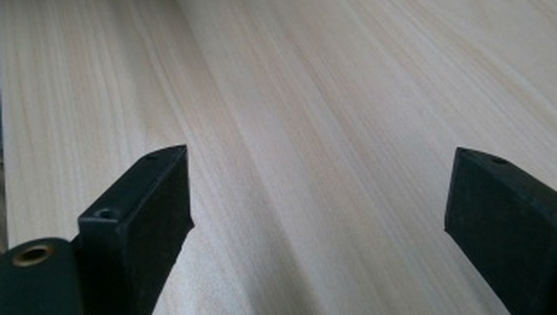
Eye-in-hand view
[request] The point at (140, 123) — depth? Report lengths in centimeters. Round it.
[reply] 18 cm.
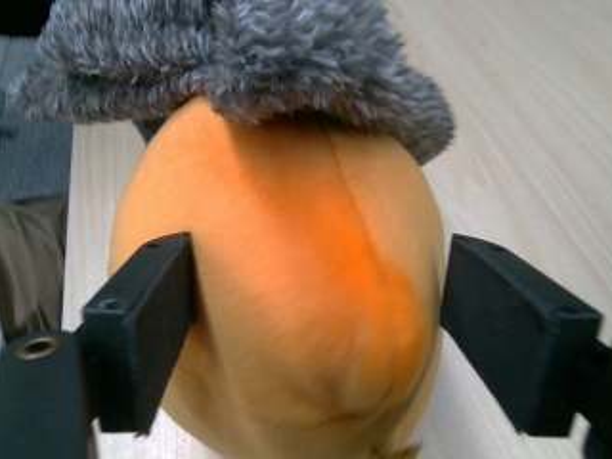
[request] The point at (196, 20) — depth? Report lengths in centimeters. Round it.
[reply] 11 cm.
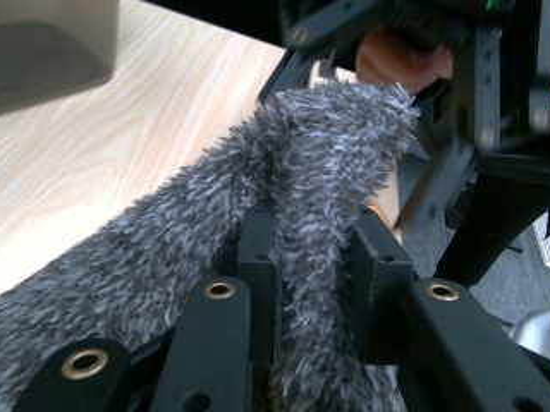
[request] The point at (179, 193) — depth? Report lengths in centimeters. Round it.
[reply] 10 cm.
